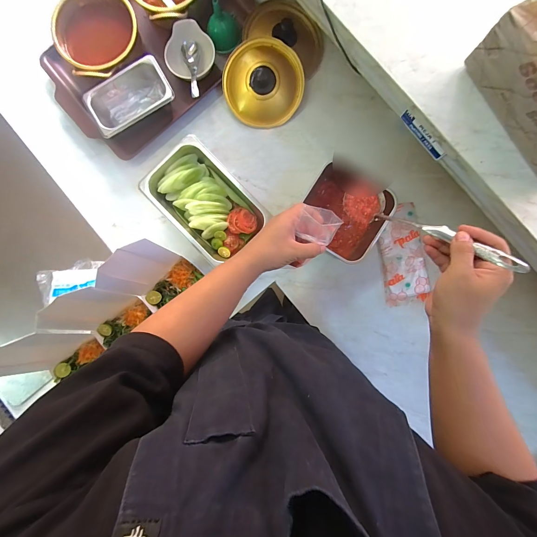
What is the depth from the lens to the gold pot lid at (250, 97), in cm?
59.8
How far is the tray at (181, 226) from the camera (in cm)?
59.2
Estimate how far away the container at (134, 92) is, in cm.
60.0
